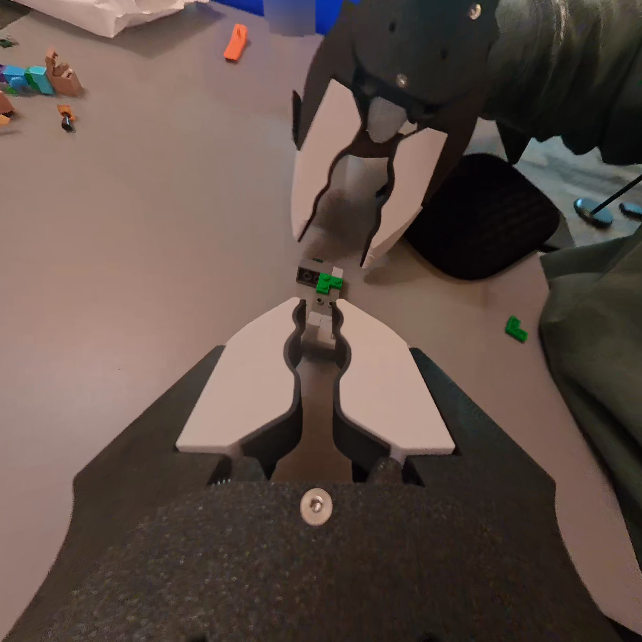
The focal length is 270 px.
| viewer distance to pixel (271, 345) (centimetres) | 9.4 |
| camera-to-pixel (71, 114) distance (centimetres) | 23.1 |
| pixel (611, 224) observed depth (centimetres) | 169.0 |
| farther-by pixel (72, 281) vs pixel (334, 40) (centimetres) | 2.6 |
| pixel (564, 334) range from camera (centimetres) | 20.8 |
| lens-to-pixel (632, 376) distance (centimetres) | 17.4 |
